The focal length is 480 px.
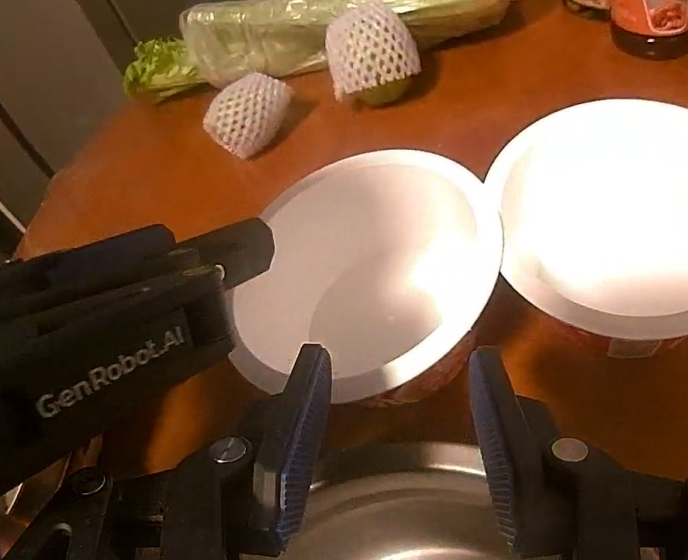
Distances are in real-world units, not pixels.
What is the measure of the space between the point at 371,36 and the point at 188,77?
228 mm

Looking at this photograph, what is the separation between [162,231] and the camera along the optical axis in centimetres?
18.5

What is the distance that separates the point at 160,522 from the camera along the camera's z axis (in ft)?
0.231

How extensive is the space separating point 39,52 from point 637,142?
1.083m

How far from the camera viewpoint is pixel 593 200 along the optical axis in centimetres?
17.4

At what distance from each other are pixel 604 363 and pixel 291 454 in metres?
0.133

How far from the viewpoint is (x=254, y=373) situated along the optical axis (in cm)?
15.9

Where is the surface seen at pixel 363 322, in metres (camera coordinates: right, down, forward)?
(0.008, 0.017, 0.192)

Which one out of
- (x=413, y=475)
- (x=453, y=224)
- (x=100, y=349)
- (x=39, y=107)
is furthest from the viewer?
(x=39, y=107)

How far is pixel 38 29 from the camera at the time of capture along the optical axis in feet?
2.414

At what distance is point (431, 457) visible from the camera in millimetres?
126

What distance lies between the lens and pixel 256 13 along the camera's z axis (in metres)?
0.330

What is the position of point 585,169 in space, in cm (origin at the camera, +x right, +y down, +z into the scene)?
(9.6, -4.3, 17.0)

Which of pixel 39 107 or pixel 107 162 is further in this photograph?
pixel 39 107

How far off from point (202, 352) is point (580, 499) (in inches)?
2.98

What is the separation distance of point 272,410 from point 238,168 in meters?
0.270

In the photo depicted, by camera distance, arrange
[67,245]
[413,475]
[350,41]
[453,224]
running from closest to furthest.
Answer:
[413,475] → [453,224] → [350,41] → [67,245]

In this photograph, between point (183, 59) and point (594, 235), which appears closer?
point (594, 235)

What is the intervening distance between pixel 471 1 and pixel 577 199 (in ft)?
0.601

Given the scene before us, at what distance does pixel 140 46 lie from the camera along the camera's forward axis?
1.407 feet

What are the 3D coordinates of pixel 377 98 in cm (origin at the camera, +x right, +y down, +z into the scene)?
(2.0, -11.8, 29.7)

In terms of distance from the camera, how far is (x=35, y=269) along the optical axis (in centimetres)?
14.1

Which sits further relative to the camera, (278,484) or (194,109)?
(194,109)
